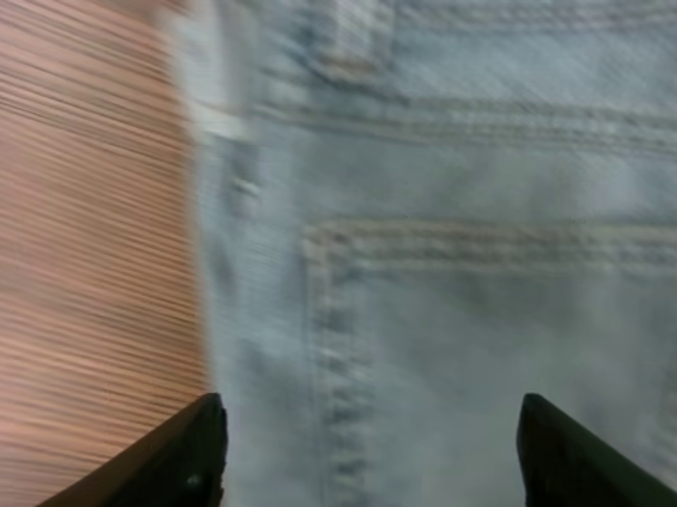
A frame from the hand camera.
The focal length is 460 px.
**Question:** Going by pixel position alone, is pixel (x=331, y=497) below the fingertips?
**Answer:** Yes.

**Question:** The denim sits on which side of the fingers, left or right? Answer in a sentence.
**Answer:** Relative to the gripper, the denim is on the right.

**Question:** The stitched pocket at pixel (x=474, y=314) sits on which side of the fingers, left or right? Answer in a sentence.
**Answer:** Relative to the gripper, the stitched pocket is on the right.

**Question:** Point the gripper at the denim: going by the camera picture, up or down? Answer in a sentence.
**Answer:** For the fingers to point right at the denim, the wrist-cam view says move up.

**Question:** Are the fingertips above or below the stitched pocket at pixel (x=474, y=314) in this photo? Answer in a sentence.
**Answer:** In the photo, the fingertips are below the stitched pocket at pixel (x=474, y=314).

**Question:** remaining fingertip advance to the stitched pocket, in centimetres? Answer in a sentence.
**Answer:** The forward offset of the stitched pocket from the gripper's fingertips along the gripper's pointing direction is 7 cm.

